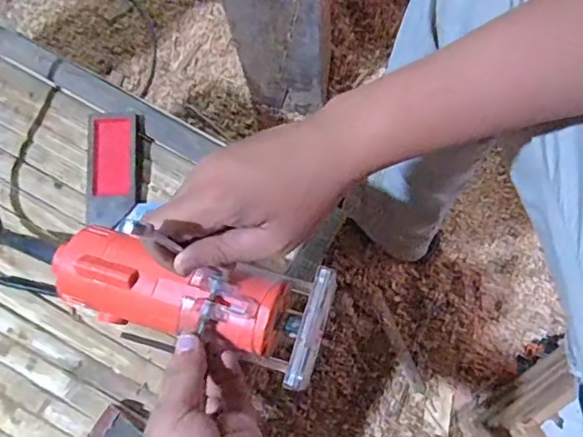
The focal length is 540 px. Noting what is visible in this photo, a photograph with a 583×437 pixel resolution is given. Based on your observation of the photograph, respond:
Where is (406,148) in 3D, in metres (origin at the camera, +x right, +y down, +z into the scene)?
(0.074, -0.045, 0.341)

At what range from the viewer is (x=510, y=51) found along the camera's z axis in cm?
32.7

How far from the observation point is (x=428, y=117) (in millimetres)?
336

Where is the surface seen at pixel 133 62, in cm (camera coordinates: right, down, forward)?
(-26.2, -26.3, 93.7)

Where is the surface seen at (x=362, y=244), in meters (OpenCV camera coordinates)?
(0.112, 0.040, 0.841)

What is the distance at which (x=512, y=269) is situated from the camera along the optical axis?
33.10 inches

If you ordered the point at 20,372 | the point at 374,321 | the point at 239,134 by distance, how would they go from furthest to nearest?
1. the point at 239,134
2. the point at 374,321
3. the point at 20,372

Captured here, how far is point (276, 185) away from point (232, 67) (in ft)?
2.065

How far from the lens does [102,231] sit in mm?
447

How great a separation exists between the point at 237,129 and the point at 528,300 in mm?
540

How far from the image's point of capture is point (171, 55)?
940 millimetres

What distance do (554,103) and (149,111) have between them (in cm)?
36.1

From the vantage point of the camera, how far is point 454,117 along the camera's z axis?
33.6cm

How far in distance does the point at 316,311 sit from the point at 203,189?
0.127 metres

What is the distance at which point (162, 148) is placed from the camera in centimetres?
52.6

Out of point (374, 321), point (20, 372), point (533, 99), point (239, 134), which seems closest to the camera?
point (533, 99)

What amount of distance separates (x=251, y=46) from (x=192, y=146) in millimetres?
282

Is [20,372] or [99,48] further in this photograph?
[99,48]

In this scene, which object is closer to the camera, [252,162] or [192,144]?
[252,162]

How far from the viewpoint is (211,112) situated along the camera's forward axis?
0.899 metres

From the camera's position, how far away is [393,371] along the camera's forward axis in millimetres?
789

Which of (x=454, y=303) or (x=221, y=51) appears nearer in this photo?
(x=454, y=303)

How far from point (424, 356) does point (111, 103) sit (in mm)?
541
